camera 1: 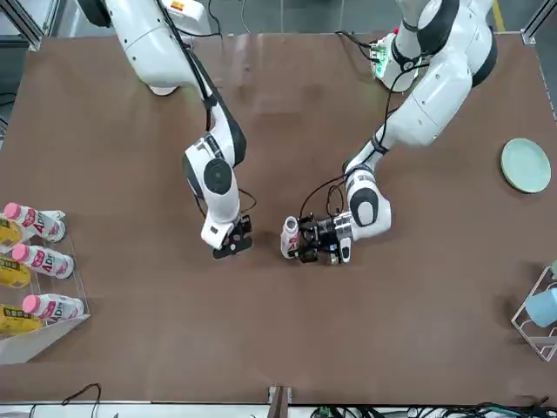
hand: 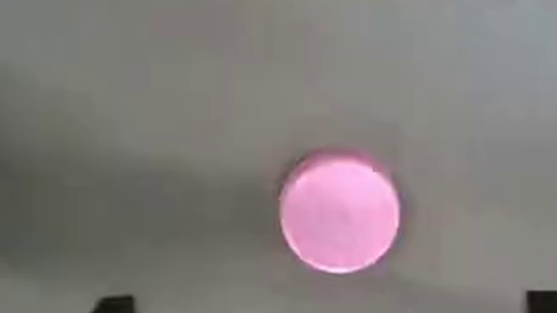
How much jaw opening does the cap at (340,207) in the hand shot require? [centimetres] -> 4.1
